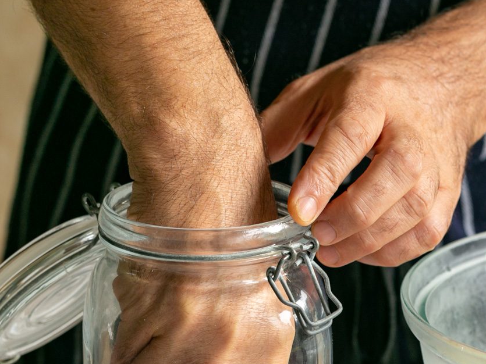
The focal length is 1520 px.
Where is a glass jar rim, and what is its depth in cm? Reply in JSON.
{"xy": [197, 237], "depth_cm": 69.2}
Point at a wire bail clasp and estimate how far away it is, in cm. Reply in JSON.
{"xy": [321, 288], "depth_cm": 74.9}
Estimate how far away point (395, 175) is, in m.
0.746
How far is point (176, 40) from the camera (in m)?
0.729
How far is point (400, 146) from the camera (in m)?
0.756
